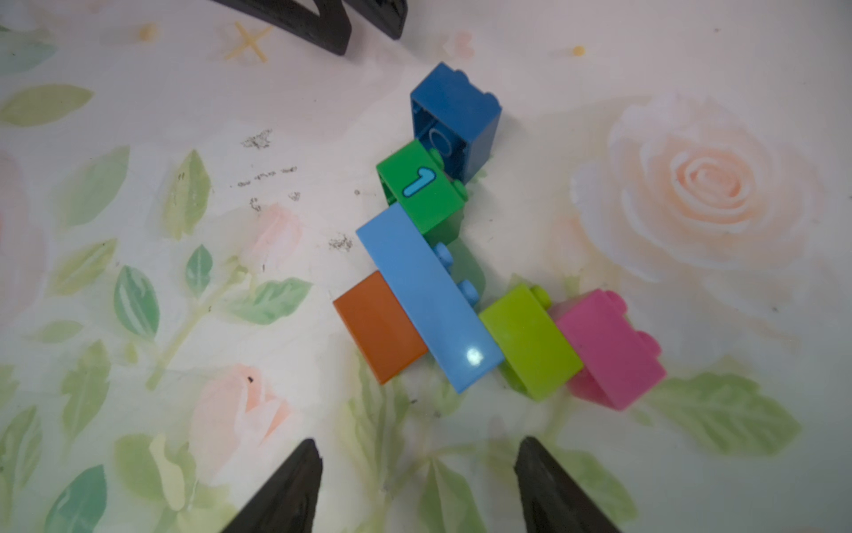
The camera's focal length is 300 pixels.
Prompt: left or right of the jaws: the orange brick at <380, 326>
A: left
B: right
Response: A

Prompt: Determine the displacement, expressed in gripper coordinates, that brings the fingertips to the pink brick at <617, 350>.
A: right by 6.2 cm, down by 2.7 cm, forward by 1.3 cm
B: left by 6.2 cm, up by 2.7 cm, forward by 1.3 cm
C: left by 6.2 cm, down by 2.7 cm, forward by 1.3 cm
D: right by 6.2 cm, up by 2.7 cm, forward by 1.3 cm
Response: D

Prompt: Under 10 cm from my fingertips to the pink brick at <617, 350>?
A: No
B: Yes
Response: B

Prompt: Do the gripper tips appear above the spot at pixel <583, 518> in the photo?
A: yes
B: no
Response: A

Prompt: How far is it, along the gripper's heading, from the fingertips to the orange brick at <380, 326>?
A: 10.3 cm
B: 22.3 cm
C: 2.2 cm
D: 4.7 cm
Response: C

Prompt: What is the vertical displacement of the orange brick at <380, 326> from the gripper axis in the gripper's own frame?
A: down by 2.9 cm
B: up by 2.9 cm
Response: B

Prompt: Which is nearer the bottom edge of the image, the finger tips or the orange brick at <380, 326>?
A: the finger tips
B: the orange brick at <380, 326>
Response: A

